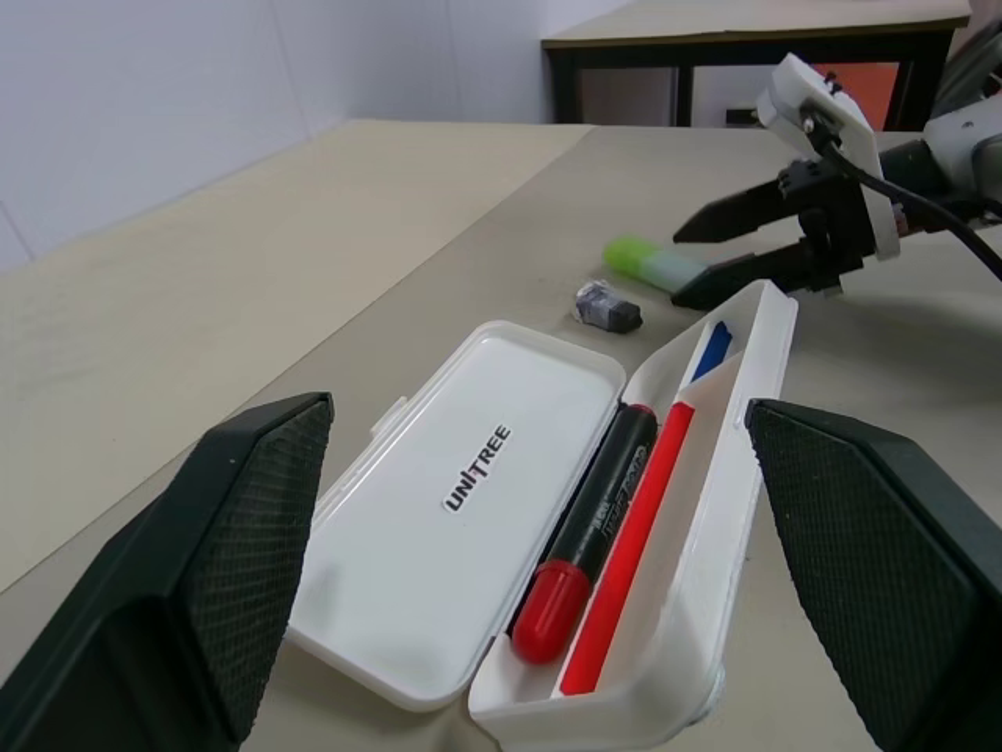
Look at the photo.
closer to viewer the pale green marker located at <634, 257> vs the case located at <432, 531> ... the case
